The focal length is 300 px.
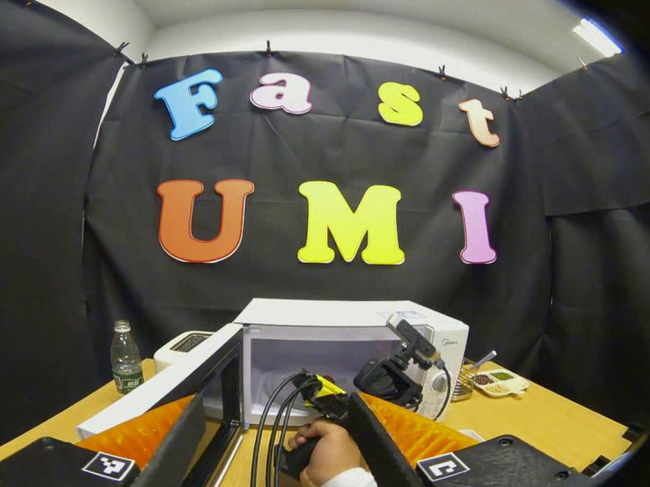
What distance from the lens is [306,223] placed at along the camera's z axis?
87.7 cm

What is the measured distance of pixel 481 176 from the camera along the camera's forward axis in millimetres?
986

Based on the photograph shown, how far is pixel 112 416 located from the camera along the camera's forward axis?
0.11 metres

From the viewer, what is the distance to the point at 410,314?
527 millimetres

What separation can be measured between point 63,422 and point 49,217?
0.65 meters

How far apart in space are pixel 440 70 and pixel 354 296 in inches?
47.46

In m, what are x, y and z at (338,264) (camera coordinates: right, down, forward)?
(0.042, 0.069, 0.874)

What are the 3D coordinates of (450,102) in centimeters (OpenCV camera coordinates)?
(54.6, -67.6, 102.4)

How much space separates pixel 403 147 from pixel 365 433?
1.02 metres

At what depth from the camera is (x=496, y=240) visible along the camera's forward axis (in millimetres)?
964

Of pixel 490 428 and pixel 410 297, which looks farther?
pixel 410 297

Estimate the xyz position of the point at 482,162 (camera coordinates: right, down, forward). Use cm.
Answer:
(62.8, -37.1, 100.0)

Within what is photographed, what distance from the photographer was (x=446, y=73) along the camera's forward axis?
105.8 centimetres

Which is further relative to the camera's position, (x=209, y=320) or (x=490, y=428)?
(x=209, y=320)

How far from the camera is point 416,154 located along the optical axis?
0.97 metres

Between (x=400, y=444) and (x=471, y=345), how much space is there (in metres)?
1.02

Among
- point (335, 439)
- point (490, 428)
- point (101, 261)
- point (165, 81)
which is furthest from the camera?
point (165, 81)

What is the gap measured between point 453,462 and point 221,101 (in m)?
1.13

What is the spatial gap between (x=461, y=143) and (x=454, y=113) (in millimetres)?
168

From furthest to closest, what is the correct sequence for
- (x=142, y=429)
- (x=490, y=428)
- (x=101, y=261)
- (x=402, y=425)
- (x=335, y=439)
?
1. (x=101, y=261)
2. (x=490, y=428)
3. (x=335, y=439)
4. (x=402, y=425)
5. (x=142, y=429)

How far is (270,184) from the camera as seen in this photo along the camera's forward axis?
34.54 inches

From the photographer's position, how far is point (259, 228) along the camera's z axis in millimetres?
848

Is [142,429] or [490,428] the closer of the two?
[142,429]
